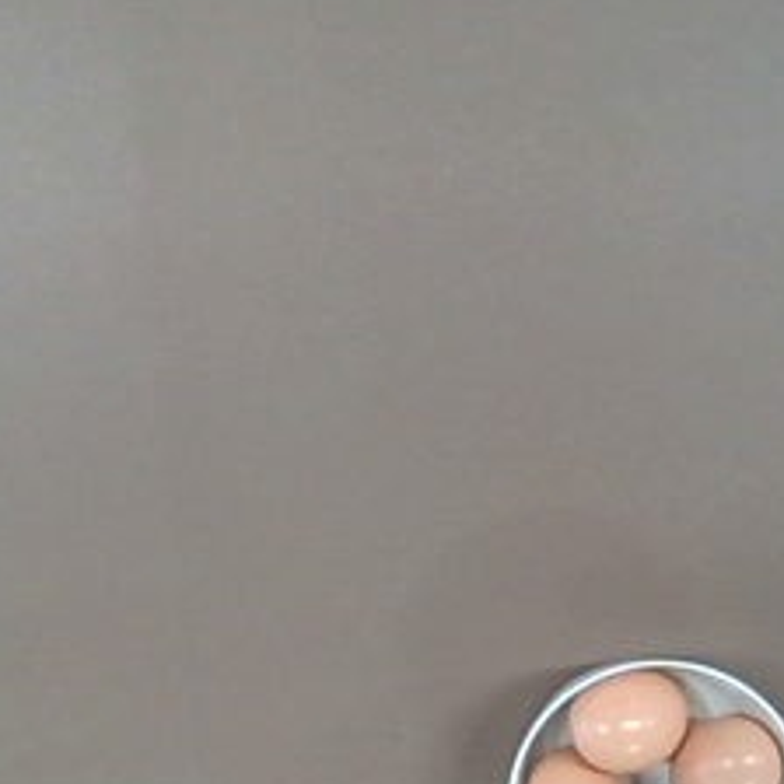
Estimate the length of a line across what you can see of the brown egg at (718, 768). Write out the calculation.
True size ≈ 4.2 cm
Edge pixels: (673, 768), (782, 768)
Size in pixels = 782 − 673 = 109 px
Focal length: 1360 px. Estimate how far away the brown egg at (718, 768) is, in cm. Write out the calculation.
Distance = focal length × true size / size in pixels = 1360 × 4.2 / 109 = 52.4 cm
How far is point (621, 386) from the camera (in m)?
0.556
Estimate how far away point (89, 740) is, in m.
0.583
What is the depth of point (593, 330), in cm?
55.4
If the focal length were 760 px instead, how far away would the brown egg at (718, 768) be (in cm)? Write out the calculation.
Distance = focal length × true size / size in pixels = 760 × 4.2 / 109 = 29.3 cm
